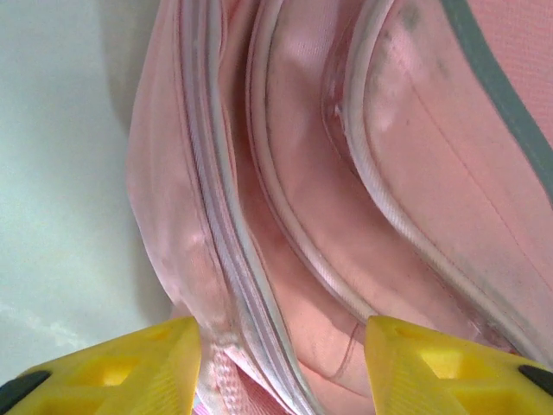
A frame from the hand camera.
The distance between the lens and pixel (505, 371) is 2.4 in.
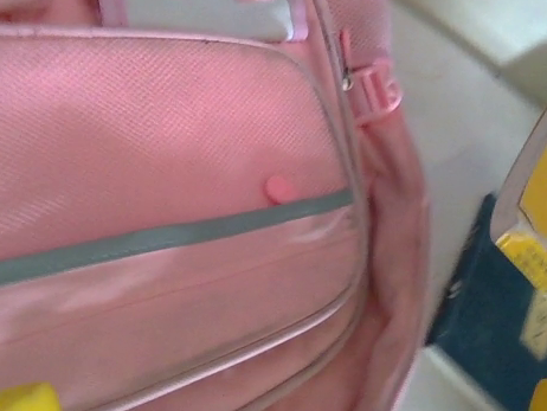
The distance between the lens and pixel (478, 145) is 18.1 in.
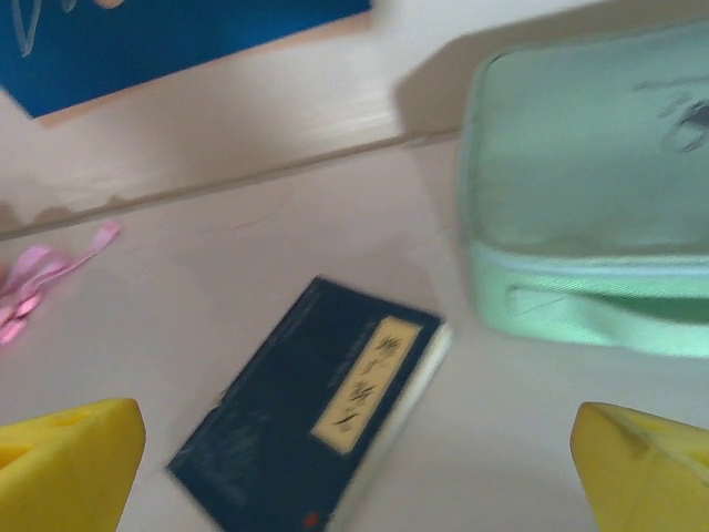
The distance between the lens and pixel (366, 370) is 11.7 in.
